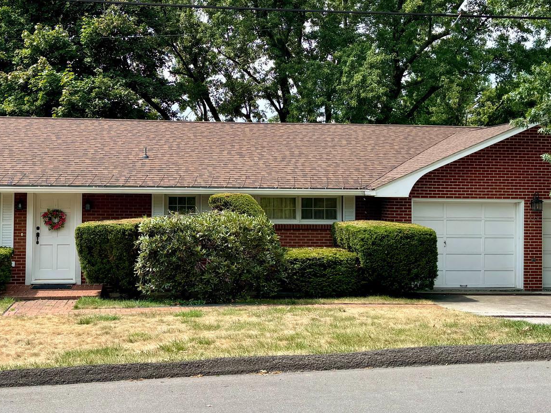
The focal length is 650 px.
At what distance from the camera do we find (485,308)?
12.9 m

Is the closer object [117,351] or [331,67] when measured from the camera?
[117,351]

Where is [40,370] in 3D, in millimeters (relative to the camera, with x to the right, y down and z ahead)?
(-2598, 1821, 7091)

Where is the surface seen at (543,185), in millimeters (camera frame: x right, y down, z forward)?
(6102, -514, 15835)

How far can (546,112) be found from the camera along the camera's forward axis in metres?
14.6

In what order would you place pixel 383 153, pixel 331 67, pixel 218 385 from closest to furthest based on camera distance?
pixel 218 385 → pixel 383 153 → pixel 331 67

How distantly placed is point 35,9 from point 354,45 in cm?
1319

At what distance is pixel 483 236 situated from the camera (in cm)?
1587

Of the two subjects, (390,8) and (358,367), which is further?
(390,8)

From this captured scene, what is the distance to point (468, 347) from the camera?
8586 mm

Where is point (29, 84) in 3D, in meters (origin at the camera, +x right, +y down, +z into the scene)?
(-9.28, -4.63, 23.76)

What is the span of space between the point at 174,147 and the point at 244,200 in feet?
13.4

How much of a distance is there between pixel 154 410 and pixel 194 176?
31.5ft

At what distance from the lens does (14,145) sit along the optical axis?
52.7ft

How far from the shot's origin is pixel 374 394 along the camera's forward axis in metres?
6.80

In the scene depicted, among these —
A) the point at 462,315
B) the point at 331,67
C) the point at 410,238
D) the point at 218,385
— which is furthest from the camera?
the point at 331,67

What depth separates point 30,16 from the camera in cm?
2582

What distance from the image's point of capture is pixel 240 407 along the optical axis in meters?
6.19

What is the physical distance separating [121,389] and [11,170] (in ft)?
30.1

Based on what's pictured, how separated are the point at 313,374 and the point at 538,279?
10007mm

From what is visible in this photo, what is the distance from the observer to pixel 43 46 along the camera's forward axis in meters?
24.3

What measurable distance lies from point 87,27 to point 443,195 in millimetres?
16288

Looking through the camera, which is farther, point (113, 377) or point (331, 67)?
point (331, 67)
